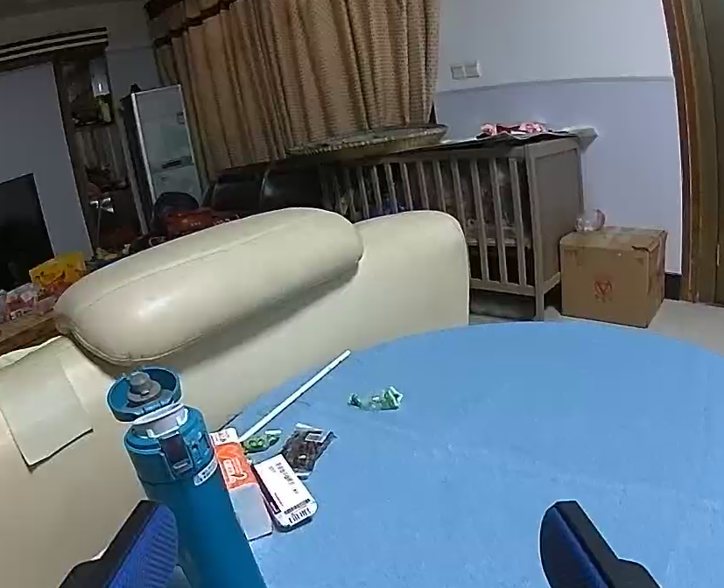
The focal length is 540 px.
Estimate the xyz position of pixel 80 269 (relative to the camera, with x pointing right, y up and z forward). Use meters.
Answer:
(-1.771, 0.197, 3.077)

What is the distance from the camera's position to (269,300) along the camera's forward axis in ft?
2.643

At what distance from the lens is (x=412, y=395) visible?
0.756 m

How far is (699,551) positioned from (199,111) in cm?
452.3

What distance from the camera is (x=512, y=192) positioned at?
2.241 metres

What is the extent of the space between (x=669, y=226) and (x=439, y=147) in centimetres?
124.7

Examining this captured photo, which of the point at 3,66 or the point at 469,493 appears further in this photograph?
the point at 3,66

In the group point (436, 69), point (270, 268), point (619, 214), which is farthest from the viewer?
point (436, 69)

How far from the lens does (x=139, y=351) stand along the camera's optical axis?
655 millimetres

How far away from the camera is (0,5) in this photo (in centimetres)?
299.6

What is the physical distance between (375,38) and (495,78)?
80.0 centimetres

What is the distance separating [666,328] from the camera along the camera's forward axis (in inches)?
87.09

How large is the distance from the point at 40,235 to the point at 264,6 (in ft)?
7.711

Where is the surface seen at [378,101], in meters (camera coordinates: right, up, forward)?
(0.106, 1.215, 3.220)

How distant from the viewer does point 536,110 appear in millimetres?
2677

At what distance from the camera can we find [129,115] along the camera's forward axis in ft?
13.173

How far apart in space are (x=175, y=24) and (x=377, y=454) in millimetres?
4533

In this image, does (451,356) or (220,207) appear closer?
(451,356)

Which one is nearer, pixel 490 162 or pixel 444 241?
pixel 444 241

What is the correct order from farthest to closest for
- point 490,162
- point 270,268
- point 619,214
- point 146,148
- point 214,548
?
point 146,148, point 619,214, point 490,162, point 270,268, point 214,548

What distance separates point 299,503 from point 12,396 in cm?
39.2

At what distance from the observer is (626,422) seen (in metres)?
0.602

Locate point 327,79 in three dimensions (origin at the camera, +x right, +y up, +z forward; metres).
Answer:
(-0.217, 1.424, 3.342)
